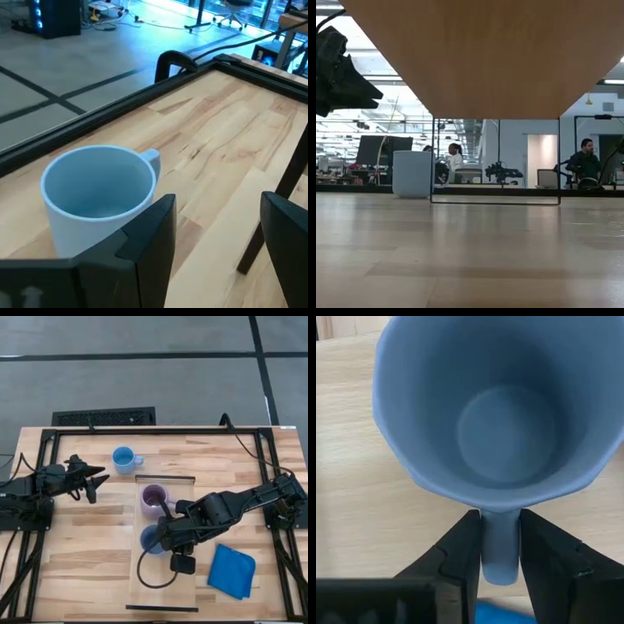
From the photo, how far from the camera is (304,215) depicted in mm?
78

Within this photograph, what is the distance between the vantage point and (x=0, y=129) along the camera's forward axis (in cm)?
177.9

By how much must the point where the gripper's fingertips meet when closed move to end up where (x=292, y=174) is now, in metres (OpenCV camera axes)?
(0.073, -0.005, 0.077)

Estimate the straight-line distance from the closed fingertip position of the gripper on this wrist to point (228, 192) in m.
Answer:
0.262

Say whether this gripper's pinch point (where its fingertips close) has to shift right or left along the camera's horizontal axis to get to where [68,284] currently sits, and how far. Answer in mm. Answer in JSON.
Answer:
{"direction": "left", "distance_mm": 36}

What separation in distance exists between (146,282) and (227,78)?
680 millimetres

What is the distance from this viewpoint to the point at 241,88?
63.6 cm

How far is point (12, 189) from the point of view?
0.329 metres

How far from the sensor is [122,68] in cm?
271.1

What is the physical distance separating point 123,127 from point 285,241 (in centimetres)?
38.8

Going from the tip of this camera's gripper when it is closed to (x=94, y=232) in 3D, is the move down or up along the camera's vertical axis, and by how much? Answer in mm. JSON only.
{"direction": "down", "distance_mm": 35}

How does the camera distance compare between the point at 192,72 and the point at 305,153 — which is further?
the point at 192,72

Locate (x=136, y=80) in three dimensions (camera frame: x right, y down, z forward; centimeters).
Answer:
(-14.9, -67.0, 256.0)

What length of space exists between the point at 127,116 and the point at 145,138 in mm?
66

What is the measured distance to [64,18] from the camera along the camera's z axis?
10.102ft

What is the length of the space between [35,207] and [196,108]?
33.4 centimetres

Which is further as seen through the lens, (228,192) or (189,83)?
(189,83)

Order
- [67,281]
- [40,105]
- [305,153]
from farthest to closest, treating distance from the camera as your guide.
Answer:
[40,105] → [305,153] → [67,281]

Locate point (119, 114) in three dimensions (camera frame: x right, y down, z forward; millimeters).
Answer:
(-54, -64, 471)

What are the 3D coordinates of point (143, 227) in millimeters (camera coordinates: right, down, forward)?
(-3, 20, 76)

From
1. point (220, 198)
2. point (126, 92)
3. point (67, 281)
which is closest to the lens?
point (67, 281)

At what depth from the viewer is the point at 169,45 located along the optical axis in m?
3.464

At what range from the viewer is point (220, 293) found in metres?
0.249

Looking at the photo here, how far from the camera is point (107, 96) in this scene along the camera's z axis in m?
2.259

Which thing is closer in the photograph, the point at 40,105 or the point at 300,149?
the point at 300,149

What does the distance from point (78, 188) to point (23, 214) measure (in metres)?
0.081

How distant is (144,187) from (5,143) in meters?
1.652
